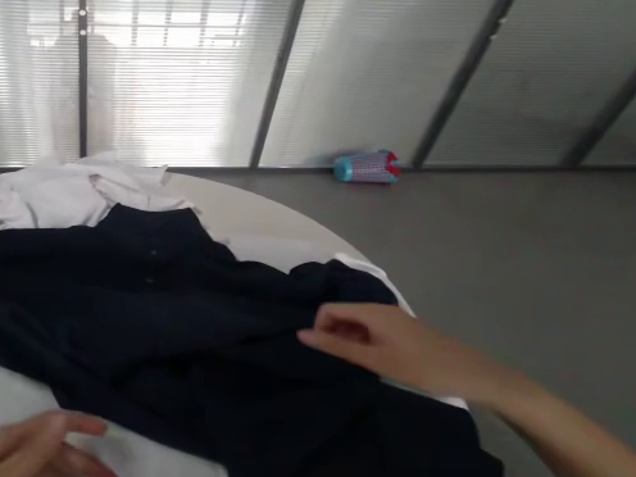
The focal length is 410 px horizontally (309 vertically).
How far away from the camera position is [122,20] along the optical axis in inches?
174.24

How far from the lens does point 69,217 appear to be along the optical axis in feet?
1.728

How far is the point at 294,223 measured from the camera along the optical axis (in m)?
0.754

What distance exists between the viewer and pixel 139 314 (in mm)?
423

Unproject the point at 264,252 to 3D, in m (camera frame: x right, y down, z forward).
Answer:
(-0.068, 0.030, 0.635)

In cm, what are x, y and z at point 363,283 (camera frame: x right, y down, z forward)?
(4.7, 6.9, 61.4)

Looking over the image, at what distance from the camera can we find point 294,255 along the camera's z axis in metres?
0.647

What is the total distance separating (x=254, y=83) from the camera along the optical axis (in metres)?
2.290

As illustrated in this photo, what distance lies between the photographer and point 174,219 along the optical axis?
2.015 feet

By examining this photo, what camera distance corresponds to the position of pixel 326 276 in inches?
23.81

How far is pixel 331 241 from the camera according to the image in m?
0.725
